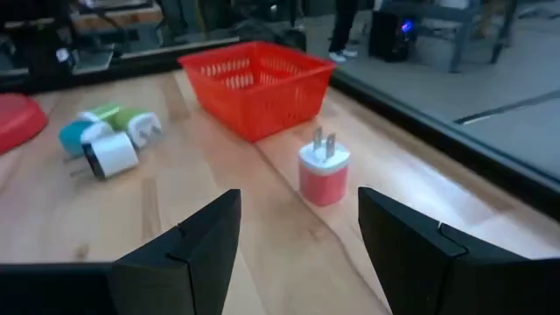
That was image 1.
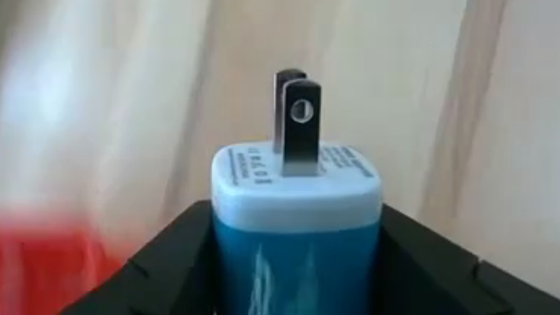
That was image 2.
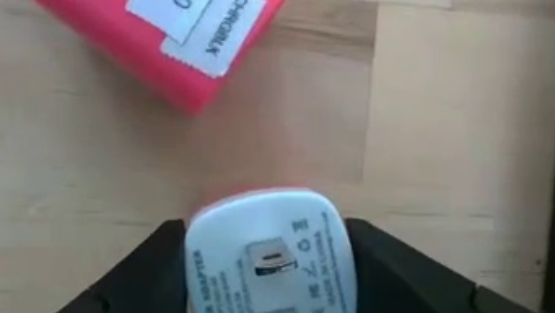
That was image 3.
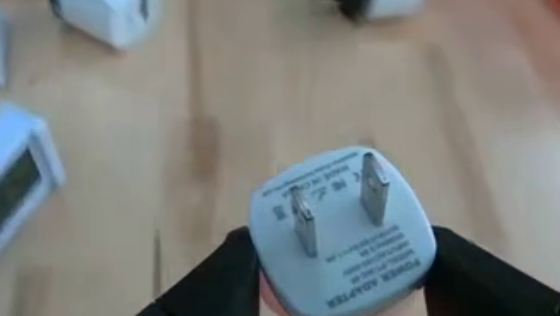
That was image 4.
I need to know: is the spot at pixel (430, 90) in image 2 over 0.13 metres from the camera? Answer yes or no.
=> yes
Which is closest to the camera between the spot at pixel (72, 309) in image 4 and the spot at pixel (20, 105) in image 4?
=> spot at pixel (72, 309) in image 4
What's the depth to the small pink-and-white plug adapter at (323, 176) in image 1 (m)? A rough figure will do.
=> 0.18
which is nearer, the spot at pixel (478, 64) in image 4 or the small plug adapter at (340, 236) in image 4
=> small plug adapter at (340, 236) in image 4
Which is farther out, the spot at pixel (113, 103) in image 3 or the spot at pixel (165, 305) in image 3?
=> spot at pixel (113, 103) in image 3
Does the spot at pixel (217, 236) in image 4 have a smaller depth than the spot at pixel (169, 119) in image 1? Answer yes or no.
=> yes
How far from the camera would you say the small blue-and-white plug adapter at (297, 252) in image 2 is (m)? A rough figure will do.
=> 0.08
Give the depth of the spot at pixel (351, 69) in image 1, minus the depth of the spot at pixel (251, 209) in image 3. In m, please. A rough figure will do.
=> 2.89
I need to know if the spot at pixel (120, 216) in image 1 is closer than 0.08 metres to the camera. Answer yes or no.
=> no
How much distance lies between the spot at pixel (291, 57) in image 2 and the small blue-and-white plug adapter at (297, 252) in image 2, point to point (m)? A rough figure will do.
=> 0.12
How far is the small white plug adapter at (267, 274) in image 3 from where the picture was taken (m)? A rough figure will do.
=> 0.09
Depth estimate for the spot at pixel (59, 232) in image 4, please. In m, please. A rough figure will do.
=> 0.19
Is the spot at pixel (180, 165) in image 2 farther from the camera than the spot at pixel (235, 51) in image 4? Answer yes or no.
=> no
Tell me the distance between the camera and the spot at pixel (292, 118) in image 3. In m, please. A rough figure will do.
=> 0.13
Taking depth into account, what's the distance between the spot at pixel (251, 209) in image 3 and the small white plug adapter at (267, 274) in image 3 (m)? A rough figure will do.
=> 0.01
